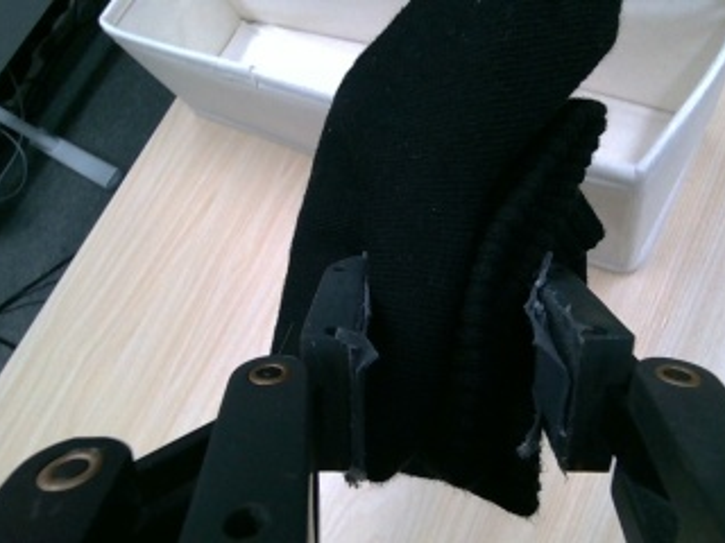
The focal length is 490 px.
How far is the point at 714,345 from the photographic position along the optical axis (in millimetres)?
232

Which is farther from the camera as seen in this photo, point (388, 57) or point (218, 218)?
point (218, 218)

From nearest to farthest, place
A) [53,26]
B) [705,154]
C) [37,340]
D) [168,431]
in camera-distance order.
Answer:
[705,154], [168,431], [37,340], [53,26]

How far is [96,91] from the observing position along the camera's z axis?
1790 millimetres

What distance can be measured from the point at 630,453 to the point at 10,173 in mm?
2215

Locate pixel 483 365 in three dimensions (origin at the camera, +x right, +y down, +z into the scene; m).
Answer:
(0.022, 0.017, 0.087)

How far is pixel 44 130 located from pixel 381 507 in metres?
1.95

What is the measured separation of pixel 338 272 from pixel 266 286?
27.3cm

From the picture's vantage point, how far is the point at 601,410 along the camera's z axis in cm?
7.4

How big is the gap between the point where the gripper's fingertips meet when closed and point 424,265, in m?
0.03

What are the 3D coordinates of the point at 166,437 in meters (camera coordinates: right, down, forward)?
(-0.137, 0.117, 0.356)

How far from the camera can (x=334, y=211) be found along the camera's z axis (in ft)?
0.38

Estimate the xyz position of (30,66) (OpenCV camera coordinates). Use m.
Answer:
(-1.240, -0.770, 1.937)

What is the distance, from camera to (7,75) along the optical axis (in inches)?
73.93

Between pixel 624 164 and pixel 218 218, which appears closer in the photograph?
pixel 624 164

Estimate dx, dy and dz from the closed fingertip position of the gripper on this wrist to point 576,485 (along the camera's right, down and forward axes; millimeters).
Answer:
(90, 101, 128)

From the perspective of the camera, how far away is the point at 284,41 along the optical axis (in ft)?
1.43

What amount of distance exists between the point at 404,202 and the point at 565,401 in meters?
0.04

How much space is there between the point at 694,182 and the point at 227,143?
1.154 ft

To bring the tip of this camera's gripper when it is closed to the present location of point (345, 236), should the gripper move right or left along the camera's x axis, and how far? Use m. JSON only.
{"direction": "left", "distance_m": 0.022}

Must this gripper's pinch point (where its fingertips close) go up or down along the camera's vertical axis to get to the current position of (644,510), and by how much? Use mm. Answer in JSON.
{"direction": "down", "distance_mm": 26}

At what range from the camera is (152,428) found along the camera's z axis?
0.36 metres

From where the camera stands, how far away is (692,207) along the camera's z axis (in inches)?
10.16

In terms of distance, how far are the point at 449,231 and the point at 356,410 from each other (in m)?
0.03

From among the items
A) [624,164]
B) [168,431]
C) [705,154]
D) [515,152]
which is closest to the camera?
[515,152]

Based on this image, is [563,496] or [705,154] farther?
[705,154]

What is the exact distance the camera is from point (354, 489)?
0.29m
